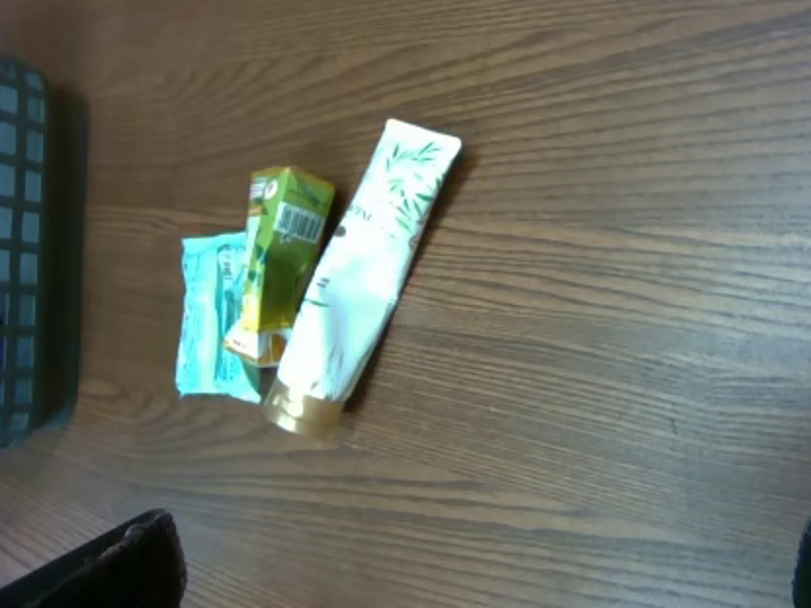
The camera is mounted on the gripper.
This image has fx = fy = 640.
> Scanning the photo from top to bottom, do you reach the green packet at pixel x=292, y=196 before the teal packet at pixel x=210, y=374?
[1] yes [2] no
[1] yes
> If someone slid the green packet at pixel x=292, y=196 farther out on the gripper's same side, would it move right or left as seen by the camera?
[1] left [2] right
[1] left
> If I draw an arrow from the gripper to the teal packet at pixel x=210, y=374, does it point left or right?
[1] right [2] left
[2] left
